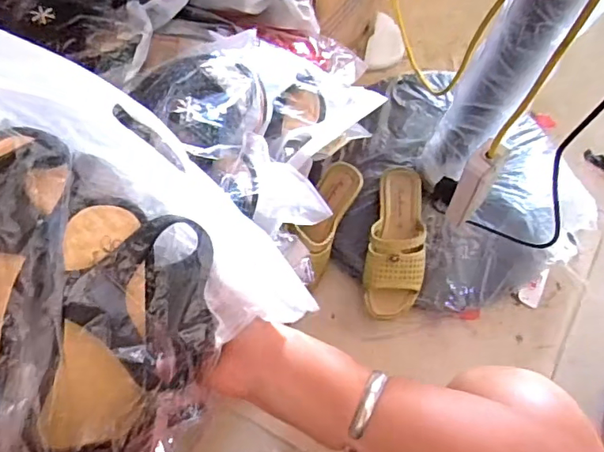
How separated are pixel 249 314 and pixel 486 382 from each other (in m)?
0.189

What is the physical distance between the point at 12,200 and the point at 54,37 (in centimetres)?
23.1

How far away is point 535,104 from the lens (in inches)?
38.34

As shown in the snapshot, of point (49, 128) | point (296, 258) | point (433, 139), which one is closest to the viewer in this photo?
point (49, 128)

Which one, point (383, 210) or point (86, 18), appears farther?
point (383, 210)

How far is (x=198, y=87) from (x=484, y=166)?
32.8 cm

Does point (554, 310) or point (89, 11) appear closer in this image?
point (89, 11)

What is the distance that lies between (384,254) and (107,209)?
1.643ft

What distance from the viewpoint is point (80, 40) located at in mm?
461

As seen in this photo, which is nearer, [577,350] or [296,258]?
[296,258]

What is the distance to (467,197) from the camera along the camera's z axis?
61.8 centimetres

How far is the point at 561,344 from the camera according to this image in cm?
83.2

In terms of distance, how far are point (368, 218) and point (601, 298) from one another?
1.359 ft

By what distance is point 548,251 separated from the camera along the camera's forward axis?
0.765 m

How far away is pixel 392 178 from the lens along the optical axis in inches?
33.11

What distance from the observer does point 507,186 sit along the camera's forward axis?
82.1cm

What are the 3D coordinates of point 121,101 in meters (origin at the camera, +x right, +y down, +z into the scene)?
(-0.108, -0.074, 0.311)

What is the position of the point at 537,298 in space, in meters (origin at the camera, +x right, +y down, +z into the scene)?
(0.390, 0.120, 0.862)

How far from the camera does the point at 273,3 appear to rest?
2.019 ft

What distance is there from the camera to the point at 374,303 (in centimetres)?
78.9

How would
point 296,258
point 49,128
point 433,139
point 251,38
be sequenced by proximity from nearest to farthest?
1. point 49,128
2. point 251,38
3. point 296,258
4. point 433,139

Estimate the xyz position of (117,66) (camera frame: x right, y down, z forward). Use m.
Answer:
(-0.165, -0.143, 0.467)
